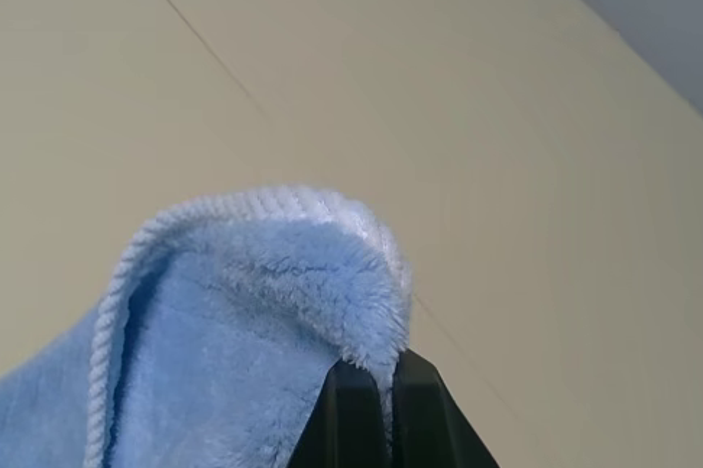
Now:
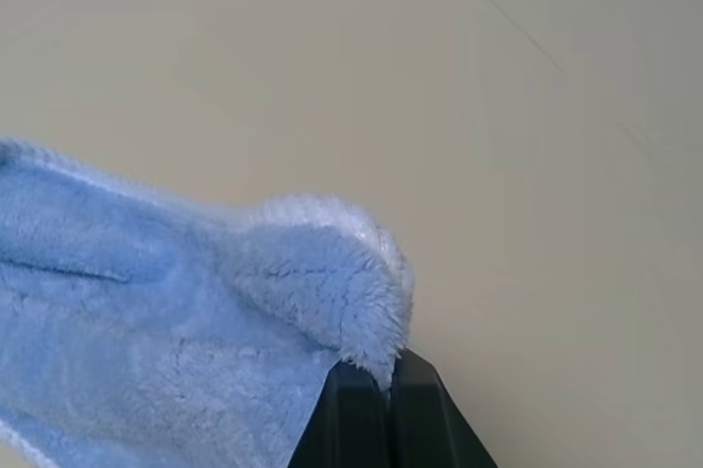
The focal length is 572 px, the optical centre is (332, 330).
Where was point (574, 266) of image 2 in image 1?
out of view
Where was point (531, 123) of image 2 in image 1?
hidden
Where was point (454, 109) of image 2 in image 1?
hidden
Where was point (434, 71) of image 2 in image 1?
hidden
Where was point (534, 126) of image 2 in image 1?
hidden
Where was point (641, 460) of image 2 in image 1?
out of view
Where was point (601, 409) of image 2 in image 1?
out of view
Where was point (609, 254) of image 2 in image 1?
out of view
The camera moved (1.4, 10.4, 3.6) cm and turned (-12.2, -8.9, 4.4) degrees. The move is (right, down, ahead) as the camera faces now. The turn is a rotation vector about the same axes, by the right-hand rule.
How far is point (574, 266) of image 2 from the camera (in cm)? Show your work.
Same point in image 1: out of view, so can't triangulate
Depth ≈ 33.2 cm
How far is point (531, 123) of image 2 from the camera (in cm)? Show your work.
Same point in image 1: hidden, so can't triangulate
Depth ≈ 34.2 cm
